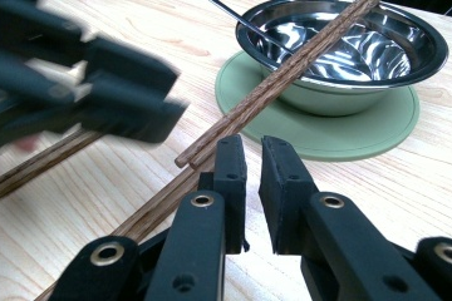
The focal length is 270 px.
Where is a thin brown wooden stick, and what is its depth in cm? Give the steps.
Pixel: (264, 94)
Opposite edges: (270, 74), (283, 89)
Size in the image = sqrt((283 - 270)^2 + (89 - 74)^2) = 20 px
Real size: about 1.0 cm
Depth = focal length * real size / size in the image = 270 * 1.0 / 20 = 13.5 cm
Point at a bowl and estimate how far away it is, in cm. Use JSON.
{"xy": [389, 53], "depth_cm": 20.4}
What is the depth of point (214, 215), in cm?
6.3
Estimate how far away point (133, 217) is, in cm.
14.7
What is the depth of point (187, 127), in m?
0.201
